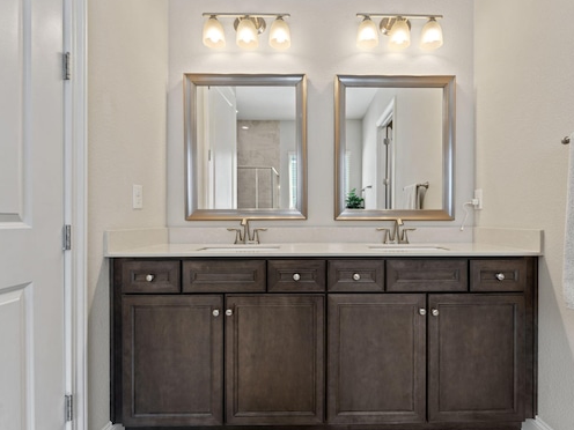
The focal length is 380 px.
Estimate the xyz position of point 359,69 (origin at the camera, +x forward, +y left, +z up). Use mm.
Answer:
(2212, -426, 846)

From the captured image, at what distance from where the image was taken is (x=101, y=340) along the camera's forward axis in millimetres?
1634

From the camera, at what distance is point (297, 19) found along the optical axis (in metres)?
2.24

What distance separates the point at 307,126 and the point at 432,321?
4.17ft

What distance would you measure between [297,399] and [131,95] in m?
1.57

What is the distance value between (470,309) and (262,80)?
5.37 feet

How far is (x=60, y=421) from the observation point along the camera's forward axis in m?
1.40

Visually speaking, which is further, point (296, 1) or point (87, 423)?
point (296, 1)

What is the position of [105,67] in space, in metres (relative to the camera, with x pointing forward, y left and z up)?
(1.66, 0.74, 0.61)

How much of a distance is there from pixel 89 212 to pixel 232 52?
4.10 feet

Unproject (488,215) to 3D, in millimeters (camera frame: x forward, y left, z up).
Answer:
(2005, -1107, -3)

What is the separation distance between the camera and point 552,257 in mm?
1487

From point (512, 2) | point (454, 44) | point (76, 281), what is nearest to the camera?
point (76, 281)

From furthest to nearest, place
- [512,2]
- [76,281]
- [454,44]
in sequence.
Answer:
[454,44]
[512,2]
[76,281]

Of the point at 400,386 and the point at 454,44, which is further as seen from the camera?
the point at 454,44

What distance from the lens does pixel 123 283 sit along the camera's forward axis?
1686 mm

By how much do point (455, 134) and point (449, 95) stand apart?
0.23 metres

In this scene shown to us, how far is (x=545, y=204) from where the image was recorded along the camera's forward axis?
152 cm

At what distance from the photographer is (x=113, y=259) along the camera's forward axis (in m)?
1.70

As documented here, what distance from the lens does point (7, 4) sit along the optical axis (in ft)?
3.82

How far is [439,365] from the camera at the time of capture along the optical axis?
1595 millimetres

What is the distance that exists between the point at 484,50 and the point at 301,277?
5.33 feet
